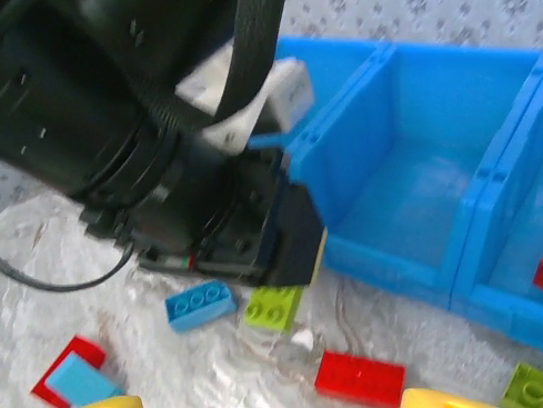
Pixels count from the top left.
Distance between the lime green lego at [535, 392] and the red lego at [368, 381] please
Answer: 111 mm
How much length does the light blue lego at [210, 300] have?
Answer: 63 mm
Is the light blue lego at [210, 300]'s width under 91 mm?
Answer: Yes
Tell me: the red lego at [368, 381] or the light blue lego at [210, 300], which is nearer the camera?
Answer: The red lego
